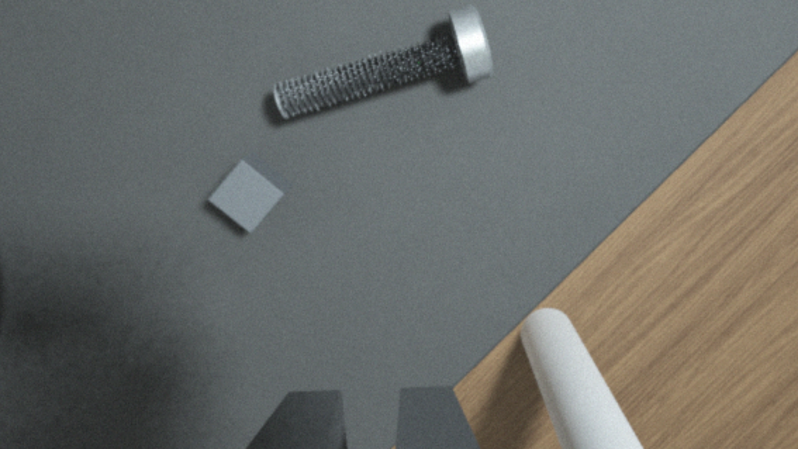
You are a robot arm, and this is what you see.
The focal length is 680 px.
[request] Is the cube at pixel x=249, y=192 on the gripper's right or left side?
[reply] left
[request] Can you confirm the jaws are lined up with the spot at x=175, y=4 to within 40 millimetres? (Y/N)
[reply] N
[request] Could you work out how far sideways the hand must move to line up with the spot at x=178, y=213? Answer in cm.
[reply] left by 10.6 centimetres
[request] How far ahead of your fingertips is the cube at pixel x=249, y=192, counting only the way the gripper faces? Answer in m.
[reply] roughly 0.191 metres
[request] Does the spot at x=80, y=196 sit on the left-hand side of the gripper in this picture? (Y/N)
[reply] Y
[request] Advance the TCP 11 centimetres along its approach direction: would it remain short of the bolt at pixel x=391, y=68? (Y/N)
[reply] Y
